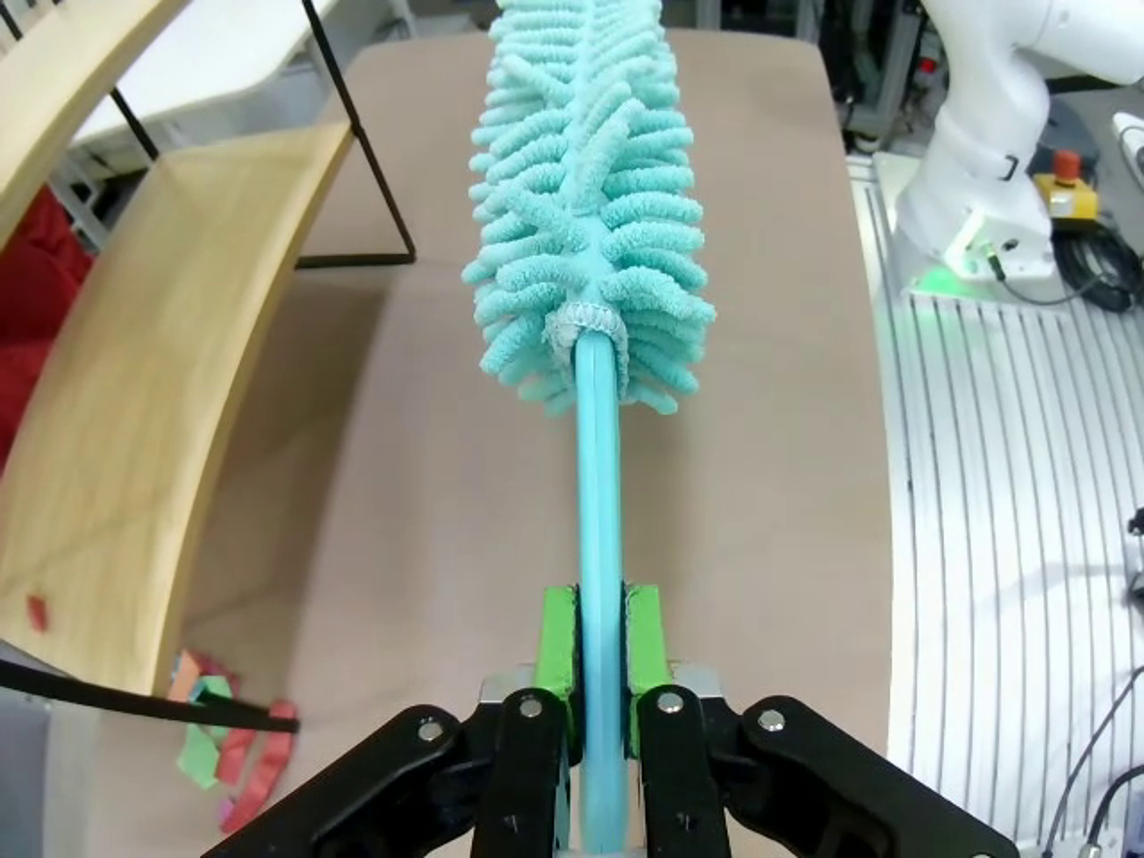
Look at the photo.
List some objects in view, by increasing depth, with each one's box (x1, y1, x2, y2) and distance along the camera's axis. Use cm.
1. small red block: [27, 595, 48, 633]; 27.1 cm
2. wooden shelf: [0, 123, 350, 694]; 30.4 cm
3. red fabric: [222, 701, 297, 835]; 37.7 cm
4. red emergency stop button: [1053, 150, 1081, 186]; 60.0 cm
5. white table: [73, 0, 311, 145]; 83.7 cm

